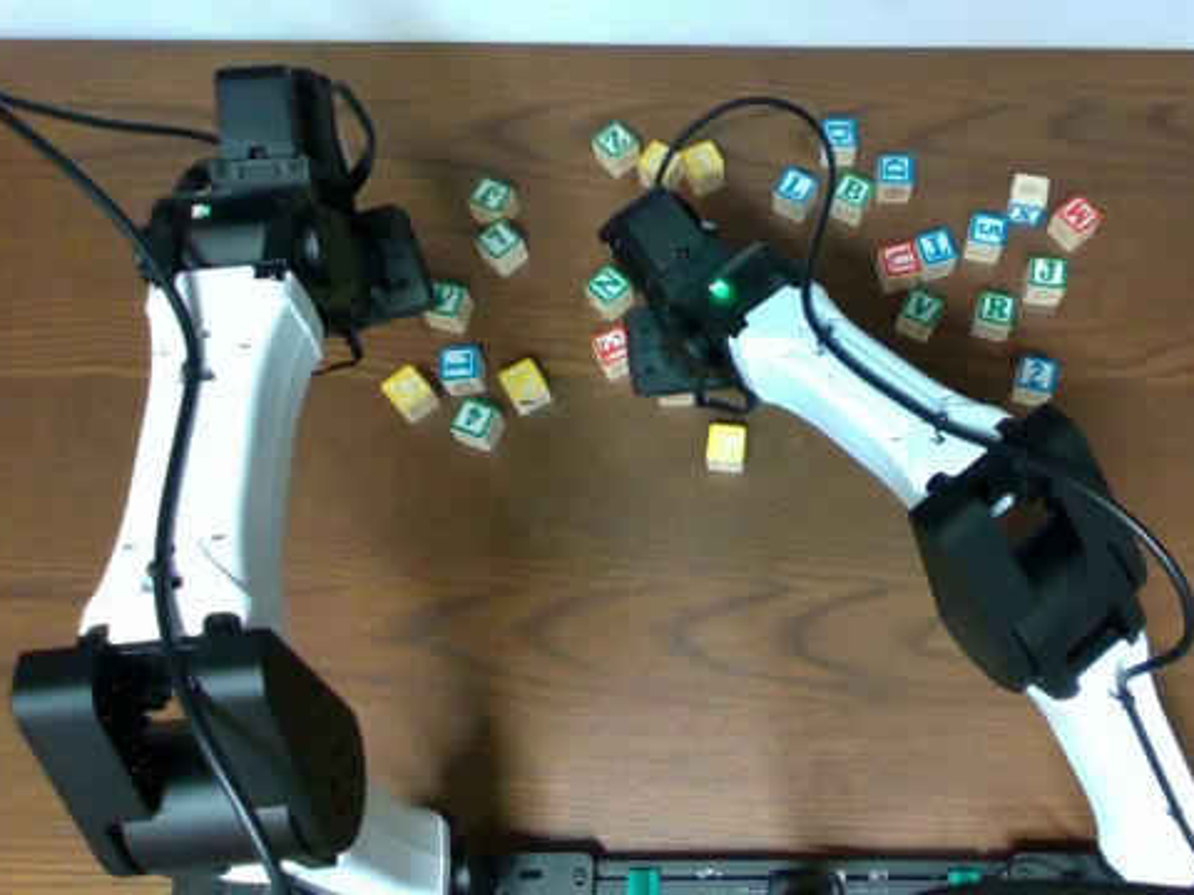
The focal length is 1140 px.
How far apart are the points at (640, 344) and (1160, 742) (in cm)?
44.7
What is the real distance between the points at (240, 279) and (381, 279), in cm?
20.3
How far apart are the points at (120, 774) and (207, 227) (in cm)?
24.5
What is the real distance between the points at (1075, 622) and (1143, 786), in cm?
13.1
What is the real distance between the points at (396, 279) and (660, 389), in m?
0.215
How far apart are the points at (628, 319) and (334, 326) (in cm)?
21.8
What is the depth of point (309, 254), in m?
0.538
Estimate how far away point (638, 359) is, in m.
0.844
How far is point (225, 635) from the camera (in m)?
0.415
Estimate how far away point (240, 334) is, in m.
0.492
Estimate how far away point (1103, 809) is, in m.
0.663
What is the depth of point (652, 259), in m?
0.732
